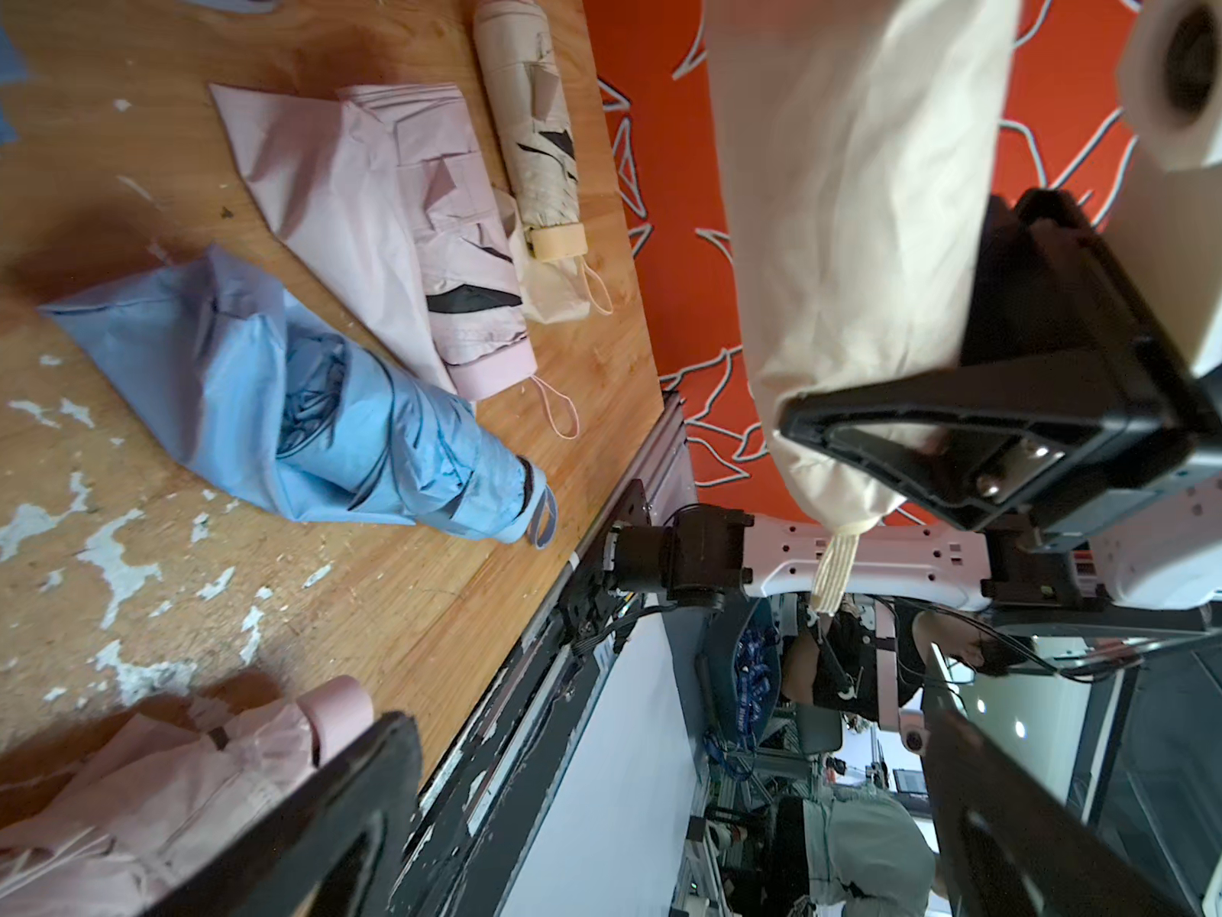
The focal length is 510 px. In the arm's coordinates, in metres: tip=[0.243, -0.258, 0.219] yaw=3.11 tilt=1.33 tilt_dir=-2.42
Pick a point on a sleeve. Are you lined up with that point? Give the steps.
Sleeve: at (858, 240)
Spot straight below the gripper: (50, 677)
Error right in the image ≈ 0.010 m
Error up in the image ≈ 0.095 m
Image right, in the arm's axes = (cos(yaw), sin(yaw)) = (cos(3.11), sin(3.11)) = (-1.000, 0.032)
Image up, in the arm's axes = (-sin(yaw), cos(yaw)) = (-0.032, -1.000)
Move = error right × image right + error up × image up = 0.010 × (-1.000, 0.032) + 0.095 × (-0.032, -1.000) = (-0.013, -0.095) m
Goal = tip + move = (0.243, -0.258) + (-0.013, -0.095) = (0.230, -0.353) m
Length of the move = √((-0.013)² + (-0.095)²) = 0.096 m
Lined up (within 0.02 m)? 0.096 ≥ 0.02, so no
